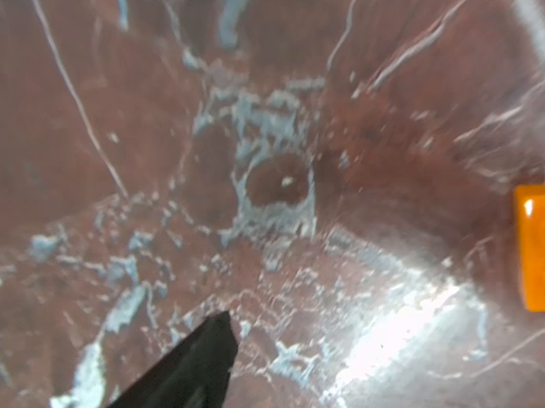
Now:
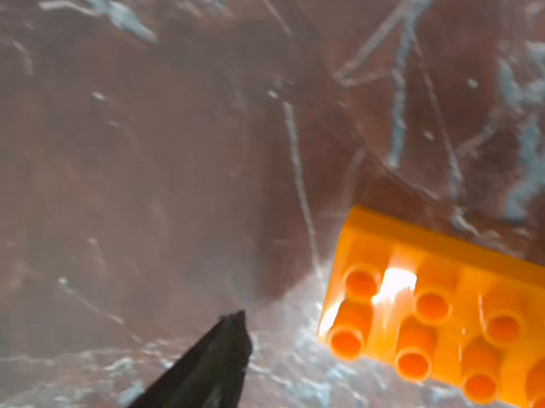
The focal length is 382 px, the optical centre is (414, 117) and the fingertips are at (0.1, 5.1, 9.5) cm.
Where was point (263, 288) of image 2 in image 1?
[56, 174]
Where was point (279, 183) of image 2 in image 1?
[44, 69]
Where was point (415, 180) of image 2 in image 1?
[145, 33]
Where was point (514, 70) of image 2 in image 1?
out of view
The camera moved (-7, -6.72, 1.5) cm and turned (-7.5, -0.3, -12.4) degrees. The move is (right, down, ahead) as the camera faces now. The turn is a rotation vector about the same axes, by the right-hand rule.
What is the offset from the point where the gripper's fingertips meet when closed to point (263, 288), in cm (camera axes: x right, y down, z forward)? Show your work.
In image 1: (56, 174)
Lens distortion: small
Corrected for the turn = (56, 174) rotated by (7.5, 0.3, 12.4) degrees = (60, 46)
Shift in y = 46 - 288 = -242 px
Pixels from centre = 46 - 117 = -71 px
Depth = (focal length * move down - pixels from centre * move ahead) / shift = (382 * (-6.72) - (-71) * 1.5) / (-242) = (-2567.04 - (-106.5)) / (-242) = -2460.54 / (-242) = 10.2 cm
Right of the camera ~ -4.0 cm
Down from the camera ~ 4.3 cm
Offset = (right, down, depth) - fingertips = (-4.0, 4.3, 10.2) - (0.1, 5.1, 9.5) = (-4.1, -0.8, 0.7) cm
Between the fingers? maybe
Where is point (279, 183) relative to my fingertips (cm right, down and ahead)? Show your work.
In image 1: (44, 69)
Lens distortion: small
Corrected for the turn = (44, 69) rotated by (7.5, 0.3, 12.4) degrees = (58, -64)
Shift in y = -64 - 183 = -247 px
Pixels from centre = -64 - 117 = -181 px
Depth = (focal length * move down - pixels from centre * move ahead) / shift = (382 * (-6.72) - (-181) * 1.5) / (-247) = (-2567.04 - (-271.5)) / (-247) = -2295.54 / (-247) = 9.3 cm
Right of the camera = (x - centre x) * depth / focal length = (279 - 414) * 9.3 / 382 = -3.3 cm
Down from the camera = (y - centre y) * depth / focal length = (183 - 117) * 9.3 / 382 = 1.6 cm
Offset = (right, down, depth) - fingertips = (-3.3, 1.6, 9.3) - (0.1, 5.1, 9.5) = (-3.4, -3.5, -0.2) cm
Between the fingers? no
